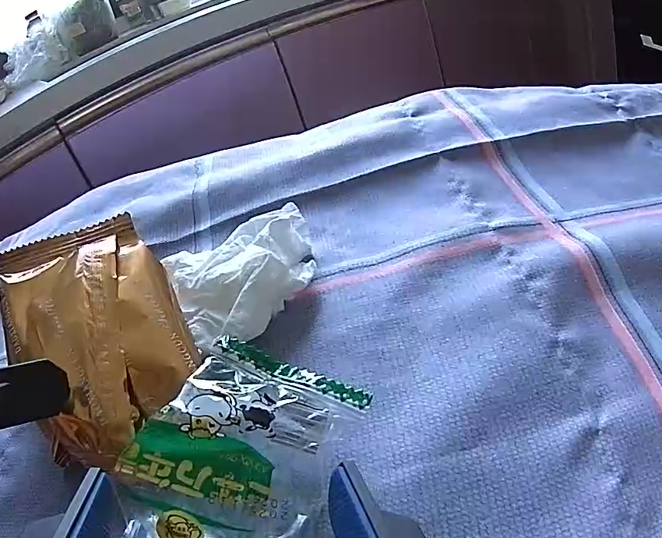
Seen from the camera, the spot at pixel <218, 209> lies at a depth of 25.9cm.
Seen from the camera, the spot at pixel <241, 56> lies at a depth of 64.9cm.
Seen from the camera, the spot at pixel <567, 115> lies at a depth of 26.2cm.
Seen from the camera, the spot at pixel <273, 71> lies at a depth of 68.6cm.
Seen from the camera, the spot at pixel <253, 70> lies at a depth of 66.8cm.
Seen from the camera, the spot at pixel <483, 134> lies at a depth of 25.8cm.
